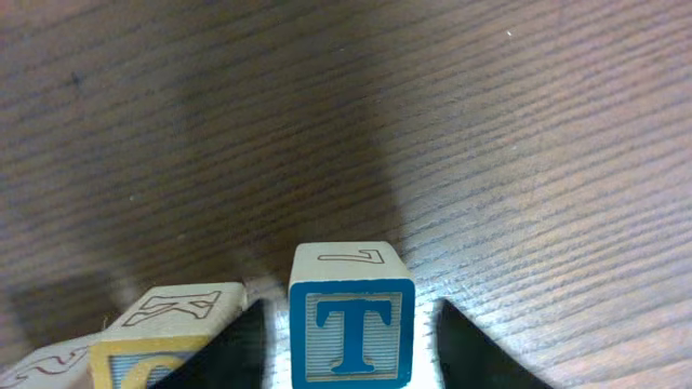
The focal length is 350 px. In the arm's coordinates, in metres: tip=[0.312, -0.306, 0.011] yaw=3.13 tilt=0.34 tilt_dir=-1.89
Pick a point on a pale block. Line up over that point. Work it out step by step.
Pale block: at (351, 290)
Where the gripper would land: (344, 319)
Gap right in the image ≈ 0.001 m
Gap up in the image ≈ 0.014 m
Image right, in the arm's axes = (cos(yaw), sin(yaw)) = (cos(3.13), sin(3.13)) = (-1.000, 0.012)
Image up, in the arm's axes = (-sin(yaw), cos(yaw)) = (-0.012, -1.000)
Move = gap right * image right + gap up * image up = 0.001 * (-1.000, 0.012) + 0.014 * (-0.012, -1.000) = (-0.001, -0.014) m
New position = tip + move = (0.312, -0.306) + (-0.001, -0.014) = (0.311, -0.320) m
Distance to move = sqrt((-0.001)^2 + (-0.014)^2) = 0.014 m
Lined up before the move (within 0.02 m)? 0.014 < 0.02, so yes
